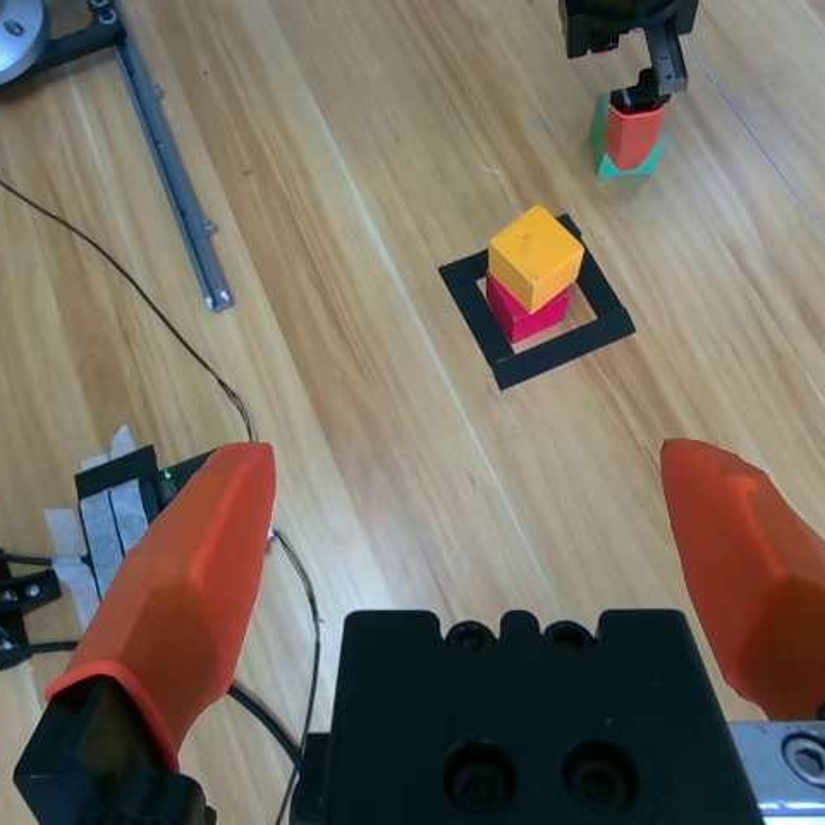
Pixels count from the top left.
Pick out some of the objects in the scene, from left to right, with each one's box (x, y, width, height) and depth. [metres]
- black square frame: [438, 213, 198, 177], 0.460 m
- pink cube: [486, 273, 85, 71], 0.427 m
- yellow cube: [490, 206, 94, 107], 0.389 m
- green block: [590, 93, 77, 86], 0.478 m

